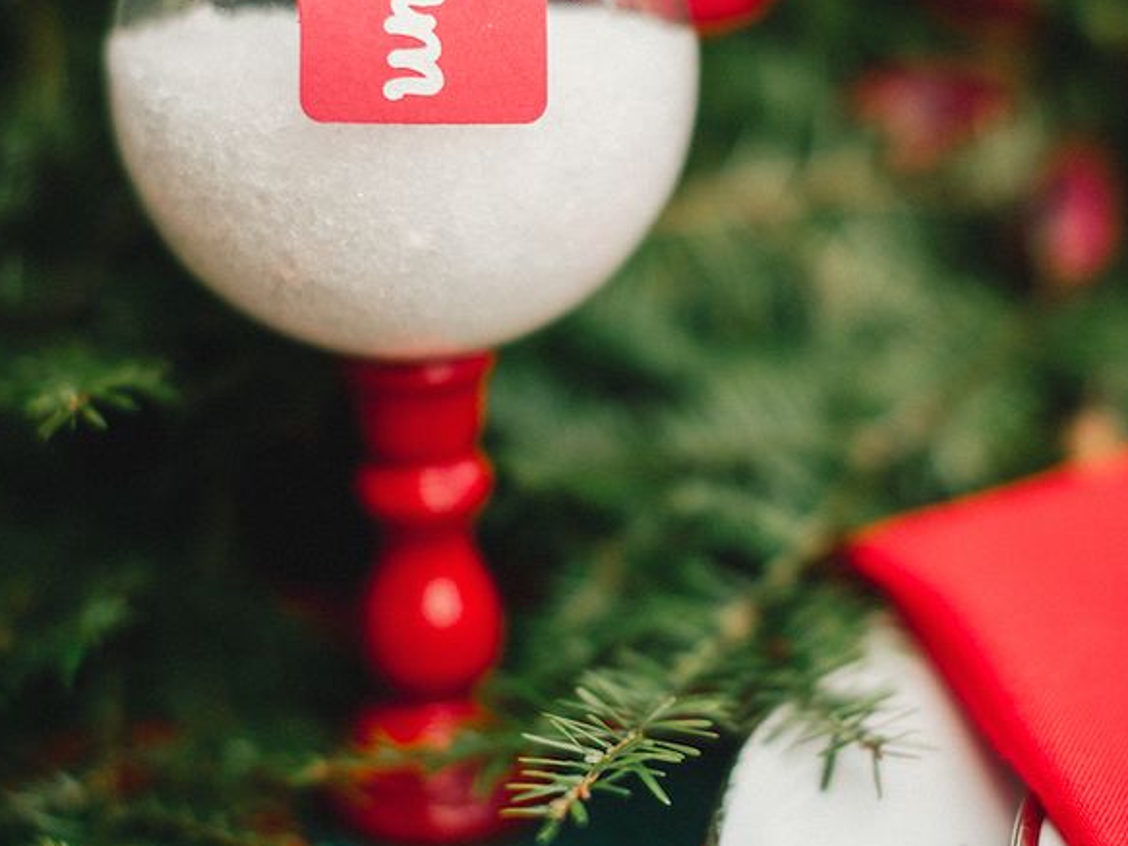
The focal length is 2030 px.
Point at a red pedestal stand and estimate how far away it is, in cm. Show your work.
Pixel: (424, 587)
Endpoints: (424, 364), (424, 843)
Size in pixels = 843 − 364 = 479 px
True size ≈ 7.3 cm
Depth = focal length × true size / size in pixels = 2030 × 7.3 / 479 = 30.9 cm
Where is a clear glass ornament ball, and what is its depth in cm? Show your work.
Pixel: (395, 184)
Endpoints: (107, 72), (683, 159)
Size in pixels = √((683 − 107)² + (159 − 72)²) = 583 px
True size ≈ 7.7 cm
Depth = focal length × true size / size in pixels = 2030 × 7.7 / 583 = 26.8 cm
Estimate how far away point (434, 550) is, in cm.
31.4
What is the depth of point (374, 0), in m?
0.25
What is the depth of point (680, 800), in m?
0.30
